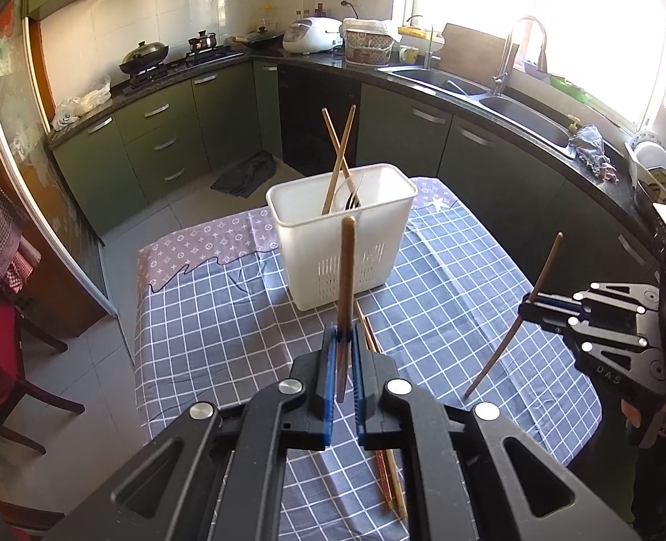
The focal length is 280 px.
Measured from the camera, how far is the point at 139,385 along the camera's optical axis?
0.289m

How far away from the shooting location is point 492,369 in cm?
30.8

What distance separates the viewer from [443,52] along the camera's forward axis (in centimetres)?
98.4

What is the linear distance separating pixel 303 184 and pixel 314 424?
250 millimetres

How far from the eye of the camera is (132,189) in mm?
1326

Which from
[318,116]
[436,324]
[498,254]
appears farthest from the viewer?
[318,116]

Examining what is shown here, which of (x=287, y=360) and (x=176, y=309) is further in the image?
(x=176, y=309)

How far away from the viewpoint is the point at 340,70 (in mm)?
936

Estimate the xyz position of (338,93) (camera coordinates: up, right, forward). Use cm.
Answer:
(75.3, 1.9, 103.6)

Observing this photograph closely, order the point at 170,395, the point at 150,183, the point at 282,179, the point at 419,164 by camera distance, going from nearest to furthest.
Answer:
the point at 170,395 → the point at 419,164 → the point at 150,183 → the point at 282,179

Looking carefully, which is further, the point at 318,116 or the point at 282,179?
the point at 282,179

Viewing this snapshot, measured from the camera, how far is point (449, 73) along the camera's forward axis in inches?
39.41

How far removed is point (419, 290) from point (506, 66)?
1.107m

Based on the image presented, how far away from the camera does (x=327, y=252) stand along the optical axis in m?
0.281

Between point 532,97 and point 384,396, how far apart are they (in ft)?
4.636

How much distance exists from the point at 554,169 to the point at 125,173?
1.941 meters

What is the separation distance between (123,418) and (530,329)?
53.73 inches

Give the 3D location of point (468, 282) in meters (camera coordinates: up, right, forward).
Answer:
(-0.019, 0.206, 0.395)

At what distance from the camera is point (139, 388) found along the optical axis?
0.287 m

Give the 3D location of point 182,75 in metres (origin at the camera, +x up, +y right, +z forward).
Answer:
(1.035, -0.822, 1.082)

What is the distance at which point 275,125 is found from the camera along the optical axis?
1.545m

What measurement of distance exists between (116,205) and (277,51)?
1.321m

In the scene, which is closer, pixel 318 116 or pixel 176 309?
pixel 176 309
